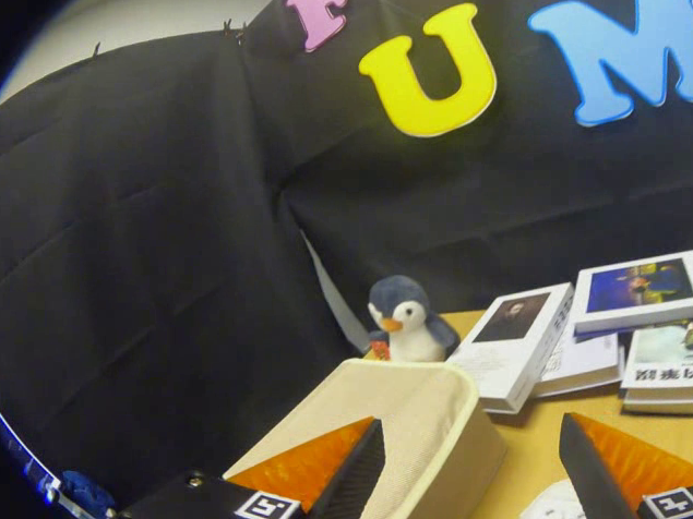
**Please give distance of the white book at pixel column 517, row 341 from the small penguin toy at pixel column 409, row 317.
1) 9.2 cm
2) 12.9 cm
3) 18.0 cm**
3

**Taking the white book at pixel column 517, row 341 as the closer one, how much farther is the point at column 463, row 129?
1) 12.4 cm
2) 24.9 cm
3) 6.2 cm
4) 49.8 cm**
2

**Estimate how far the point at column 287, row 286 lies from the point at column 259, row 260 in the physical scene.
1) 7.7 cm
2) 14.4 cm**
2

